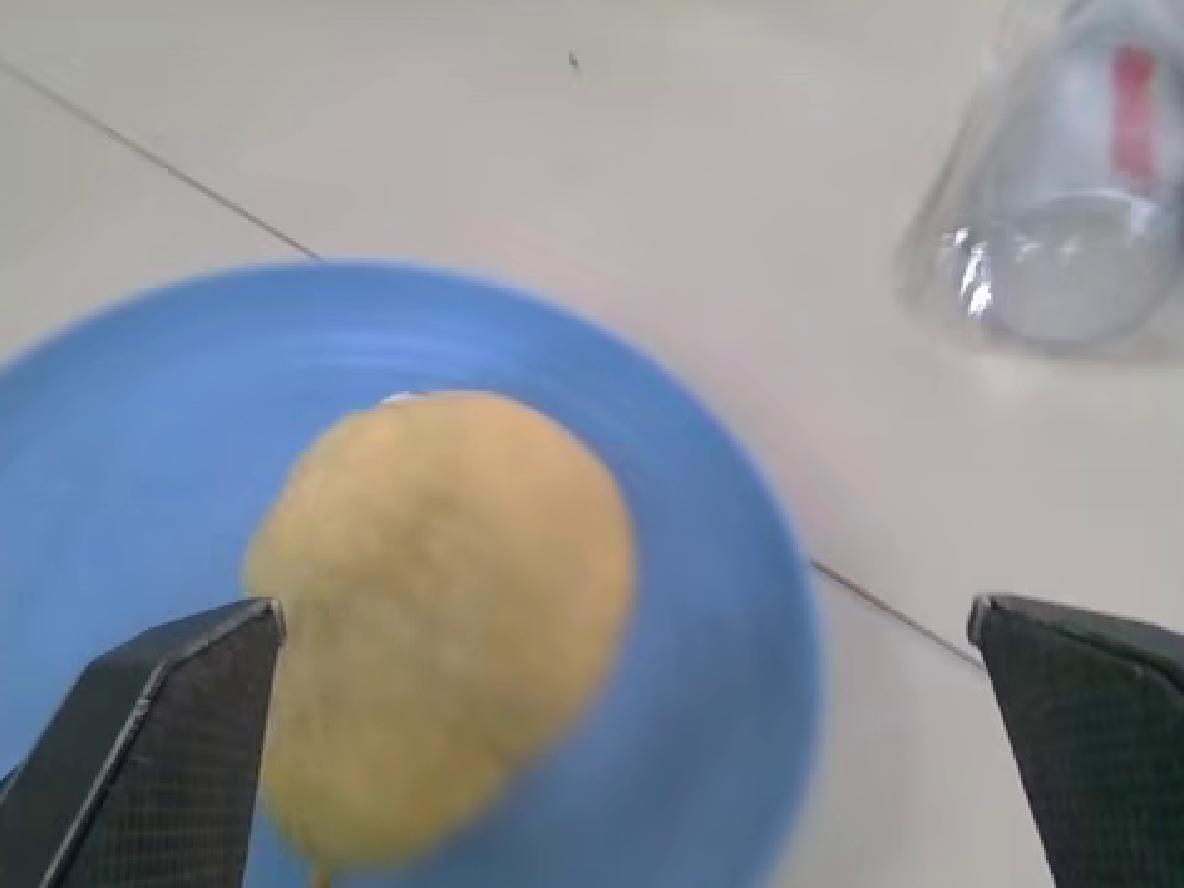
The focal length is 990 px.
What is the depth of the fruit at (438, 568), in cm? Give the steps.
True span ≈ 7.9 cm
Edge pixels: (423, 396), (461, 825)
Span in the image = sqrt((461 - 423)^2 + (825 - 396)^2) = 431 px
Depth = focal length * true span / span in the image = 990 * 7.9 / 431 = 18.1 cm
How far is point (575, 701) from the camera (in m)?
0.18
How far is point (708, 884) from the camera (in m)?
0.18
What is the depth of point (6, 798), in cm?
6.5
